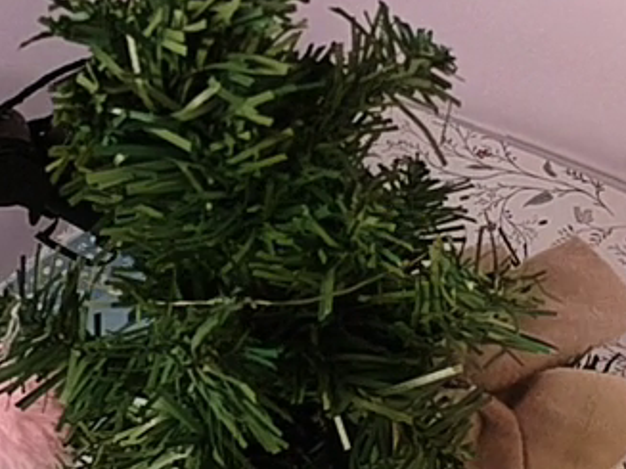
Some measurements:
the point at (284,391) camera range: 149 mm
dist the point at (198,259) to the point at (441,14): 605 mm
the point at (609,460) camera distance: 167 mm
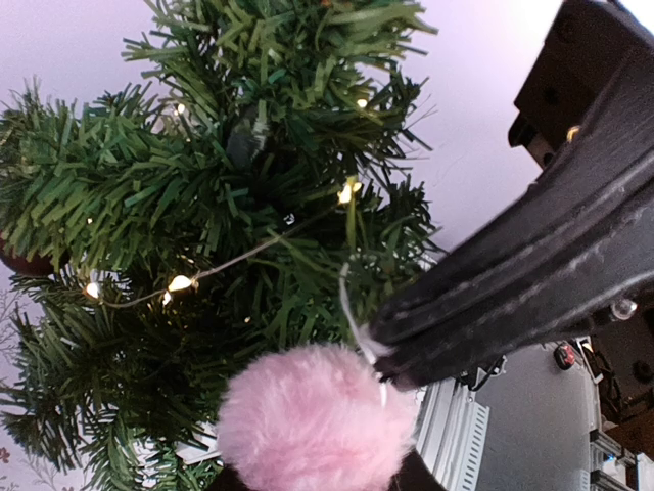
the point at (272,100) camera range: 87 mm
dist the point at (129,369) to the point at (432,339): 114 mm
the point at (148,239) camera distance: 97 mm
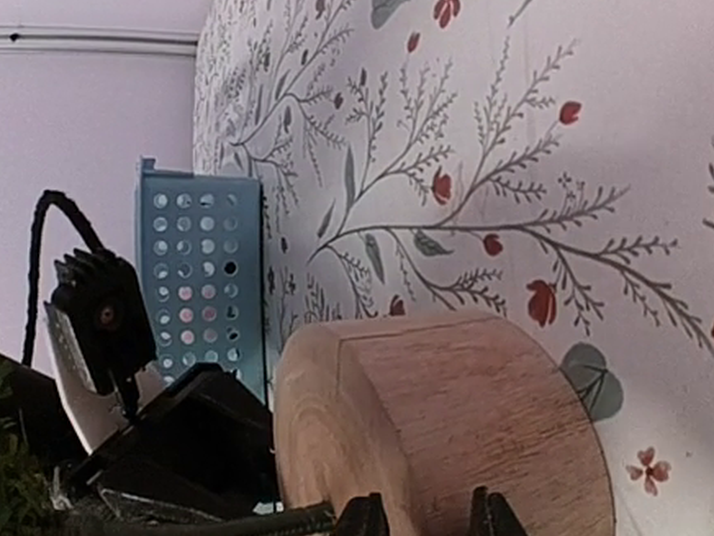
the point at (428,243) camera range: 182 mm
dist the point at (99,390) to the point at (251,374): 189 mm
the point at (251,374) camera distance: 390 mm
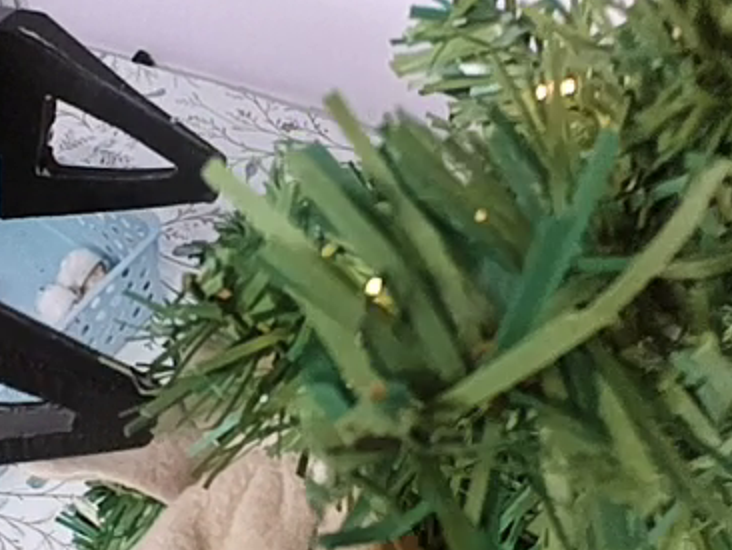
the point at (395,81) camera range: 622 mm
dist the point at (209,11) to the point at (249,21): 48 mm
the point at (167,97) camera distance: 662 mm
